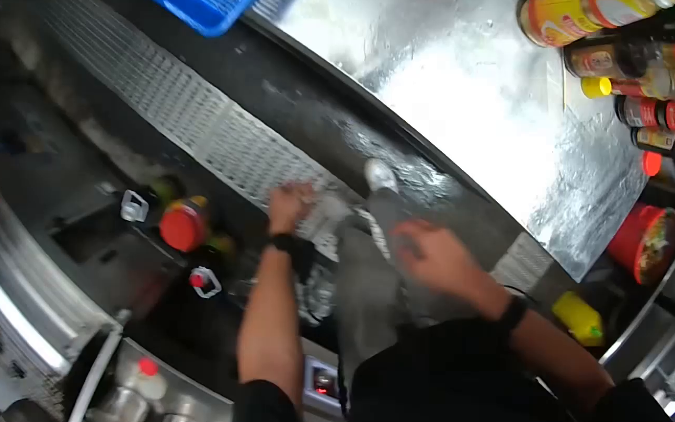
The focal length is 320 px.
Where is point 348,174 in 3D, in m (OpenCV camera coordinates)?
(0.042, -0.138, 1.229)

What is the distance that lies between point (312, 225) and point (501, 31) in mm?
1099

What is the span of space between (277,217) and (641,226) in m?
1.56

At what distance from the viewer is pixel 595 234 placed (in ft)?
1.58

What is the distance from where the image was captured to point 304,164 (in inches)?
48.97

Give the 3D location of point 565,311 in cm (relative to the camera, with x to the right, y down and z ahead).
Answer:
(124.2, 56.5, 138.3)

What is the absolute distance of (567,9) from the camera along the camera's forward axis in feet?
0.88

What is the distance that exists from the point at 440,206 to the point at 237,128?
2.844 ft

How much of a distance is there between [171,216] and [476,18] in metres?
1.04

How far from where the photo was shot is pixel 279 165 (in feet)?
4.10

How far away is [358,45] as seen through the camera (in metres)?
0.39

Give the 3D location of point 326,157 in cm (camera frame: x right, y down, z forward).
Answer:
(-4.4, -20.3, 122.0)

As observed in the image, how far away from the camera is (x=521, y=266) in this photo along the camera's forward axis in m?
1.41

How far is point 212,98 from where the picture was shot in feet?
3.75

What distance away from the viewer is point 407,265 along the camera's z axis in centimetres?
41.5

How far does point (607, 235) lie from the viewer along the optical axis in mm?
488

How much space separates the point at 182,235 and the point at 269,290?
0.76 meters
